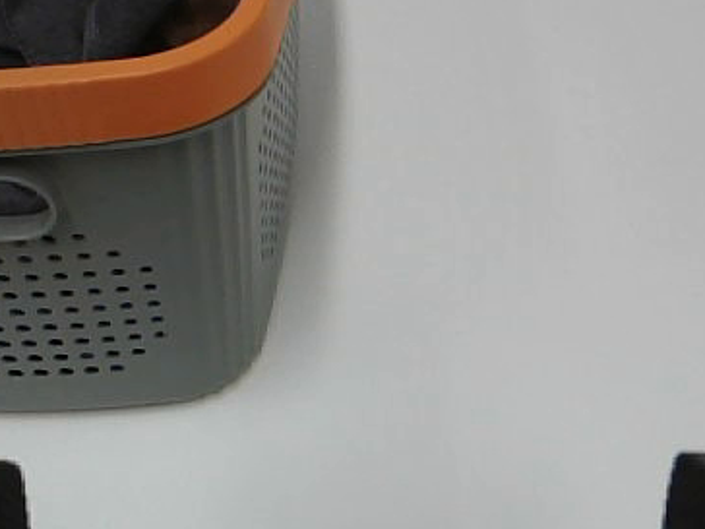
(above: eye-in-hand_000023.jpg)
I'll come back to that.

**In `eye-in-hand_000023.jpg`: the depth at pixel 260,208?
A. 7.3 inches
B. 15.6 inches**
B

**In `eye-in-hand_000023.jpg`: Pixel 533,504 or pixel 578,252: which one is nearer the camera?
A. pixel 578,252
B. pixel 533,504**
B

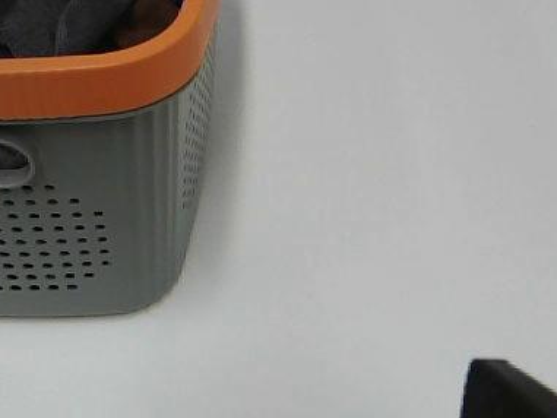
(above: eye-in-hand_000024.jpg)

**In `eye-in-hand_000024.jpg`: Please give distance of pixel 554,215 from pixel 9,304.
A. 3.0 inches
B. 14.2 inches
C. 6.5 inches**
B

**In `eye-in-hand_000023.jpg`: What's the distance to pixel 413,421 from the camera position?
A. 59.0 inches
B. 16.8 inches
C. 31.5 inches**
B

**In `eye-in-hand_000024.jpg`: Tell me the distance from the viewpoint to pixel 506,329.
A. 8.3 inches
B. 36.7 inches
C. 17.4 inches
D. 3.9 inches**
C

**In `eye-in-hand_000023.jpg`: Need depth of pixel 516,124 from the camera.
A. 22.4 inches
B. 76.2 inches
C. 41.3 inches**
A

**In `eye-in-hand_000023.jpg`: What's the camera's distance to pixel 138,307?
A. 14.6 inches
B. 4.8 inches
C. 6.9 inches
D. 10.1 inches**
A

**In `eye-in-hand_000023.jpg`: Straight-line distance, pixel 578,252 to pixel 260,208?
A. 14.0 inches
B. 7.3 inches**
B

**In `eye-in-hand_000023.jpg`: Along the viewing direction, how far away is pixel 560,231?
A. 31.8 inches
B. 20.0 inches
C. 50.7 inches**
B

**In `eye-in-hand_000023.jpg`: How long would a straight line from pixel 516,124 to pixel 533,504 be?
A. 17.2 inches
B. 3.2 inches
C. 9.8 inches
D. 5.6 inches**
C

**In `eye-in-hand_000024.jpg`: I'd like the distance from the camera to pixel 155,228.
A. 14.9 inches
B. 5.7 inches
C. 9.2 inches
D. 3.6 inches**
A

